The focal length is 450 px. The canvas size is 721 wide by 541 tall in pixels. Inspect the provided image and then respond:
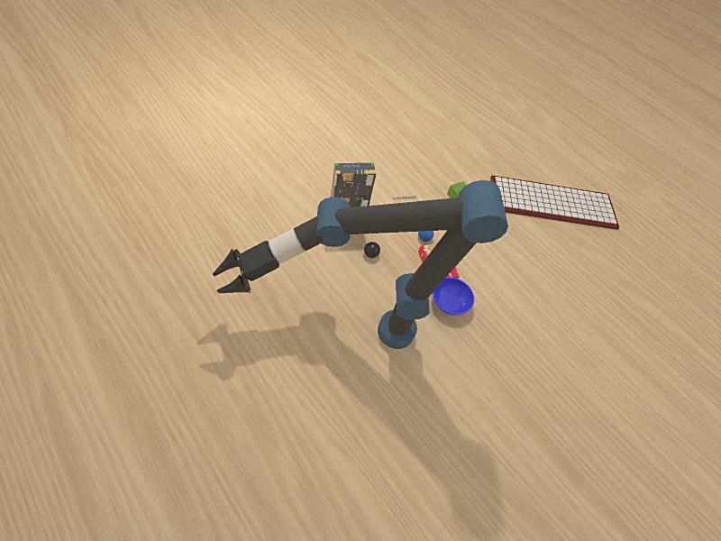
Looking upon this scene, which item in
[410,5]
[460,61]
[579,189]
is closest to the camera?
[579,189]

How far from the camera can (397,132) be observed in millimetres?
1358

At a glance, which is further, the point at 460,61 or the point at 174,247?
the point at 460,61

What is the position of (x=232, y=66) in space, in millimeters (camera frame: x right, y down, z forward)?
(-411, -654, 1428)

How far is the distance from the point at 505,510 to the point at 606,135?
1.26 m

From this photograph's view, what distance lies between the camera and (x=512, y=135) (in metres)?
1.43

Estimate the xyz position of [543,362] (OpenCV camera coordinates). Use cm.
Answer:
(40.7, 20.5, 98.9)

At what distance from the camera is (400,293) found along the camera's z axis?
2.731ft

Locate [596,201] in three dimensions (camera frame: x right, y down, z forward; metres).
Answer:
(0.680, -0.199, 1.286)

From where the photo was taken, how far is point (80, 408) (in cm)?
80.7

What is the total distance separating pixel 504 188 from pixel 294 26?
0.98 m

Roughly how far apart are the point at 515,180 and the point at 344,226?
2.353 feet

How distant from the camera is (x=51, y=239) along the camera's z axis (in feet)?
3.25

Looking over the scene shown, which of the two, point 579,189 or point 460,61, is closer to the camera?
point 579,189

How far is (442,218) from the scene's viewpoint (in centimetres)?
66.3

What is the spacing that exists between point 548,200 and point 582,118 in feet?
1.61

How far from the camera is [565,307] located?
1082 millimetres

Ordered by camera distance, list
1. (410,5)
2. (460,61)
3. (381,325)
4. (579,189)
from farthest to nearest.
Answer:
(410,5), (460,61), (579,189), (381,325)

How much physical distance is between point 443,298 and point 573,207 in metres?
0.52

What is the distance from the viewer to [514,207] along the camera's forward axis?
1225 millimetres

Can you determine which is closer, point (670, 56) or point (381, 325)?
point (381, 325)

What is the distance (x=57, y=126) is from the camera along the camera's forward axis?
118.0cm

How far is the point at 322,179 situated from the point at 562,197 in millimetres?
685
